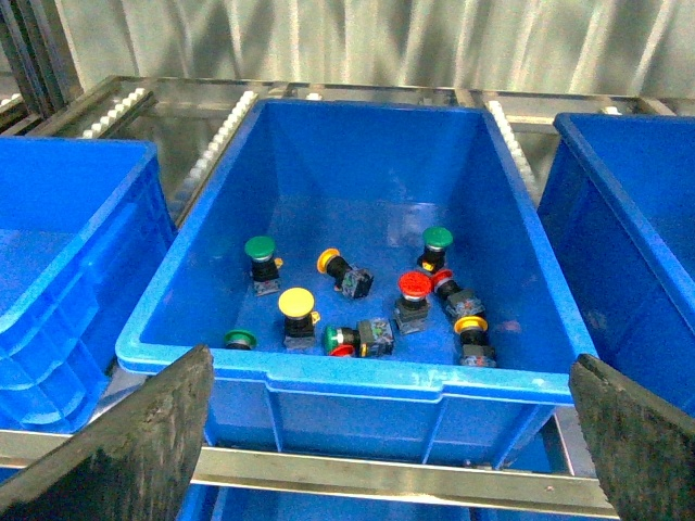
(1) Counting items across the picture from one side, which side, right or left, should you count from for the red button near (415,286) to be counted before the yellow button near (295,302)? Format: JSON
Solution: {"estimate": "right"}
(2) If the gripper needs to retreat from the red button near (415,286), does it go right or left from the camera's viewpoint? Format: JSON
Solution: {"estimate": "left"}
